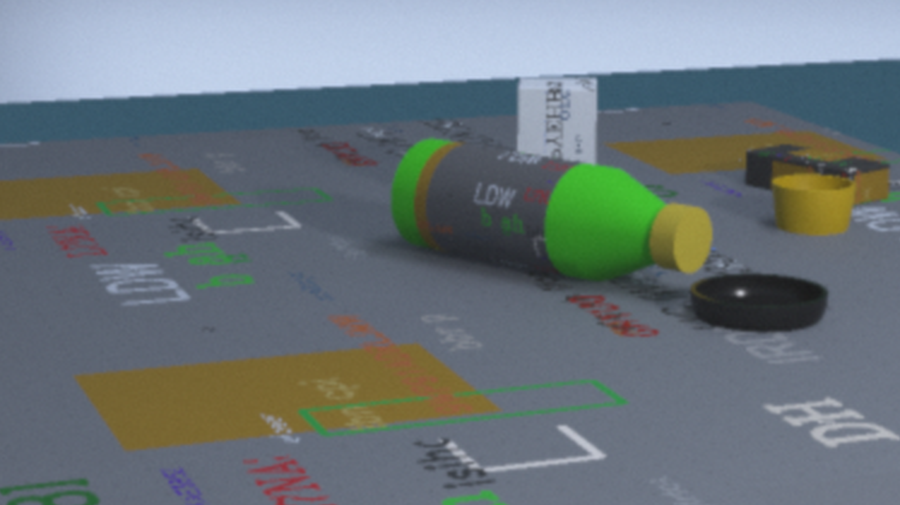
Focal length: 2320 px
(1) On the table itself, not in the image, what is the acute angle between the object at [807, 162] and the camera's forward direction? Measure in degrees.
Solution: 41
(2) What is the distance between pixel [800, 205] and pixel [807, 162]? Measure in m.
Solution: 0.093
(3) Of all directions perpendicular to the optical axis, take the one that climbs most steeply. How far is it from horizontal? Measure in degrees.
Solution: 77
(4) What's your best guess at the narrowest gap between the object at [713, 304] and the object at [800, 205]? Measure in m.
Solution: 0.134
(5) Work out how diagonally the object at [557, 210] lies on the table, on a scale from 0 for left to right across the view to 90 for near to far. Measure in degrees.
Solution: 41
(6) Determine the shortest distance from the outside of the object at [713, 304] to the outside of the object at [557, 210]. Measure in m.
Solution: 0.011
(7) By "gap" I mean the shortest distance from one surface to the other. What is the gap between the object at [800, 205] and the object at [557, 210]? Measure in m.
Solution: 0.113
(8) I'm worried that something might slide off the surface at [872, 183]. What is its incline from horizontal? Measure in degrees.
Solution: 90
